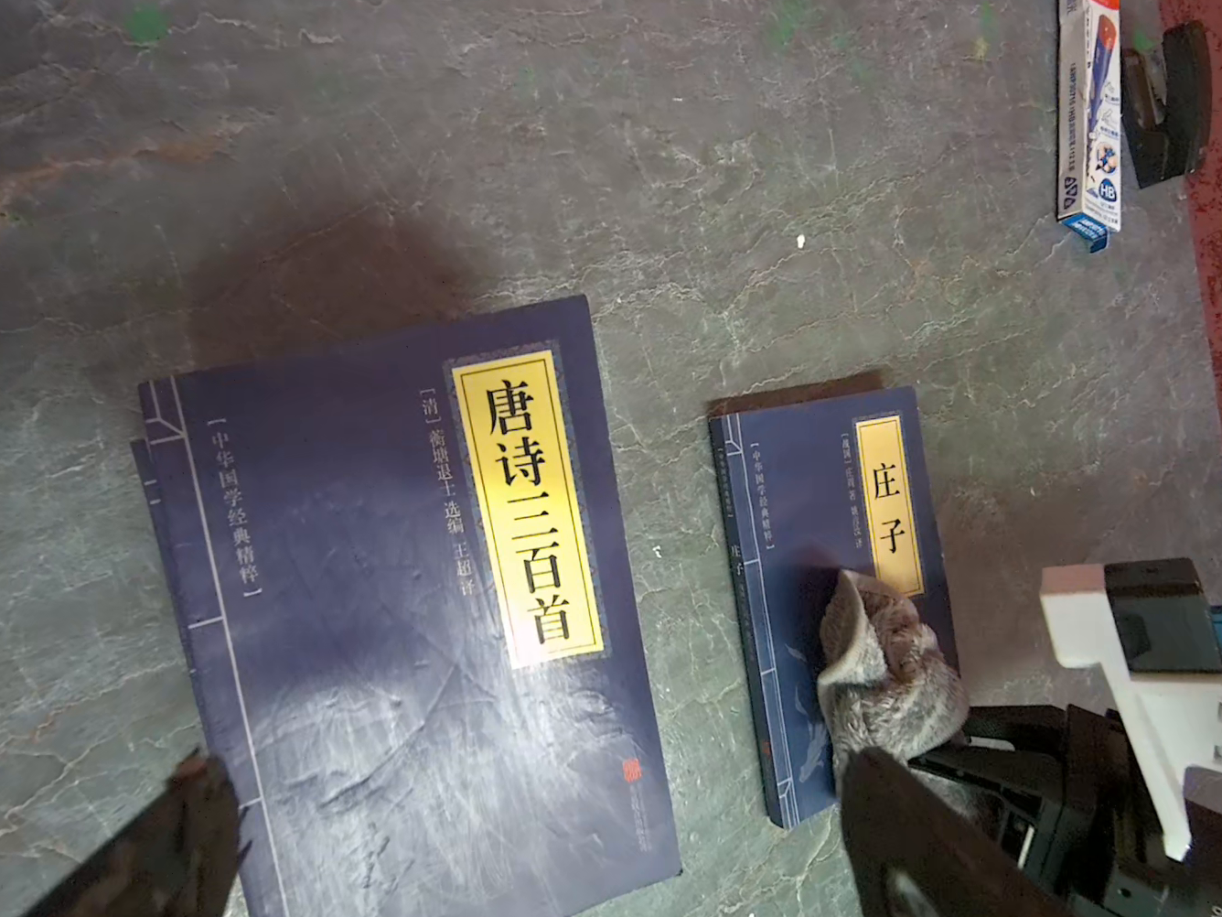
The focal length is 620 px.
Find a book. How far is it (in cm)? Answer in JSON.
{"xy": [386, 501], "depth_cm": 18.5}
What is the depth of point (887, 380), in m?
0.358
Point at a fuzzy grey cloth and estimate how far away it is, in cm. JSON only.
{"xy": [892, 695], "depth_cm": 27.0}
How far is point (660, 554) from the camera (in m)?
0.288
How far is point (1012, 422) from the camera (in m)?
0.401
